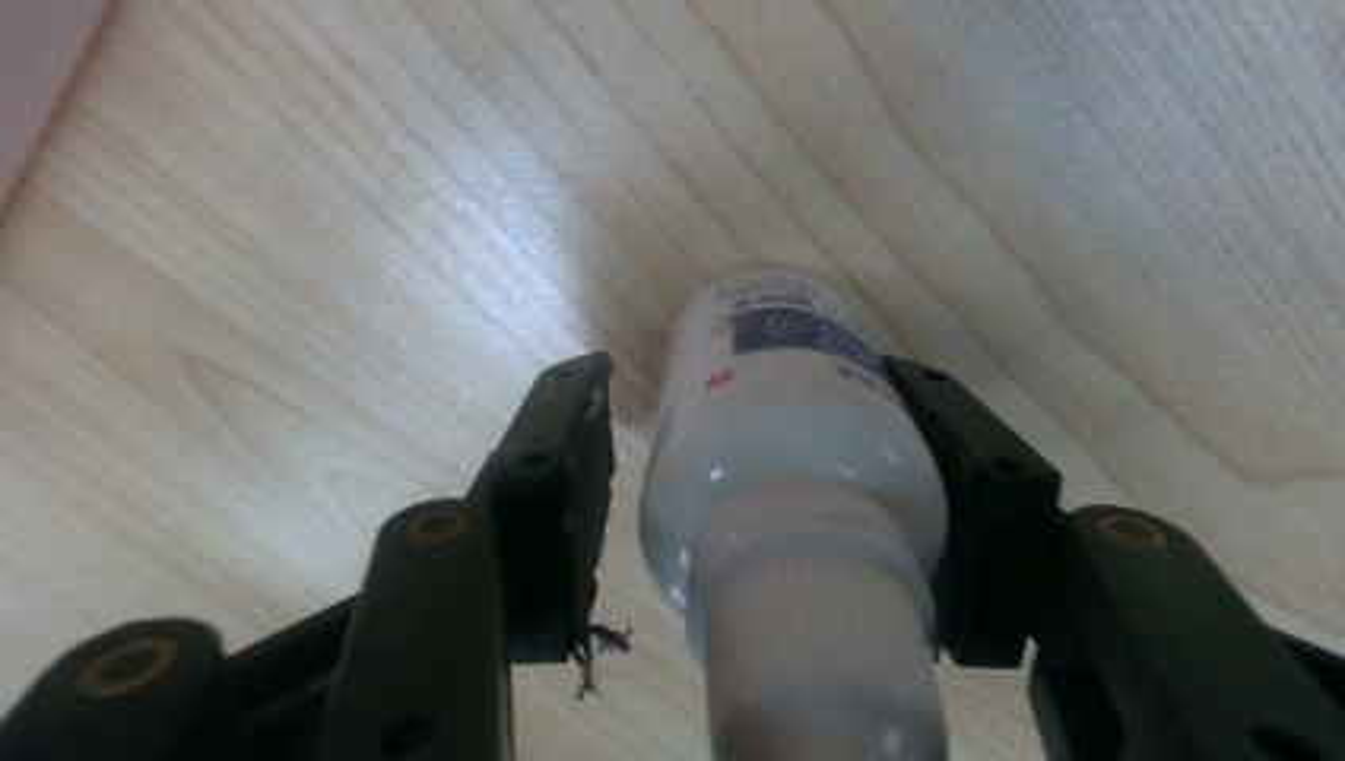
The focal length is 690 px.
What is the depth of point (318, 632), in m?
0.067
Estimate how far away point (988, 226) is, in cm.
10.2
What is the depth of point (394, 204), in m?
0.107
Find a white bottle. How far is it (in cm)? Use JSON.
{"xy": [820, 645], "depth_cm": 5.5}
